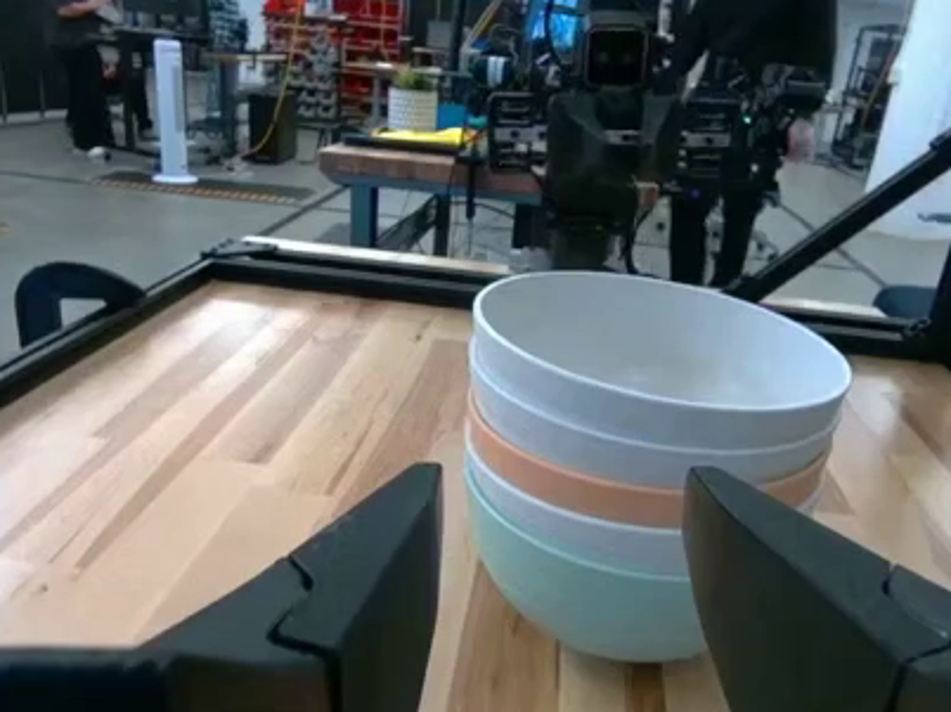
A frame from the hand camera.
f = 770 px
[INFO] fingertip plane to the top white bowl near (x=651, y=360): 25.0 cm
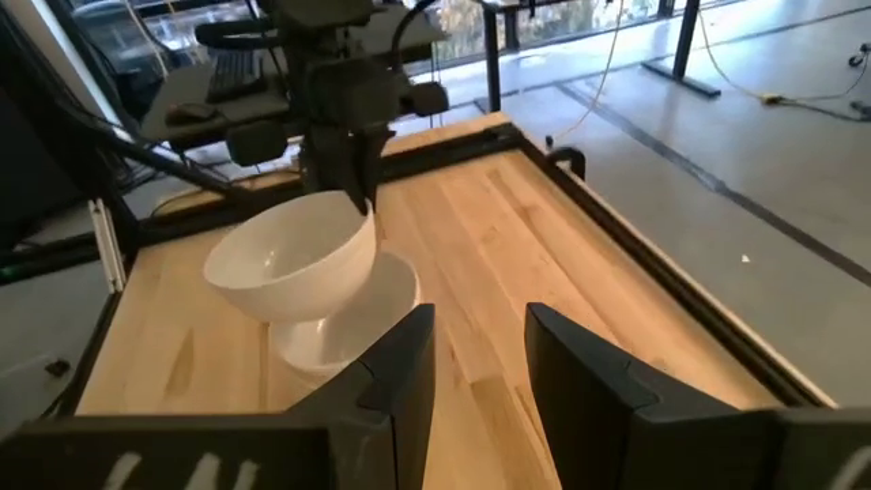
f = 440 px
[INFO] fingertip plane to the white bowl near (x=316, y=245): 34.8 cm
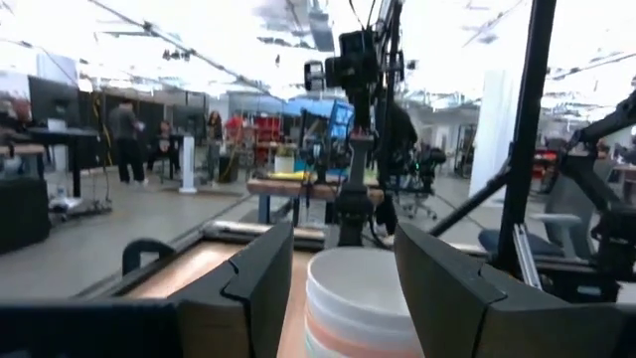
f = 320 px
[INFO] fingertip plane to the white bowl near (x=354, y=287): 21.6 cm
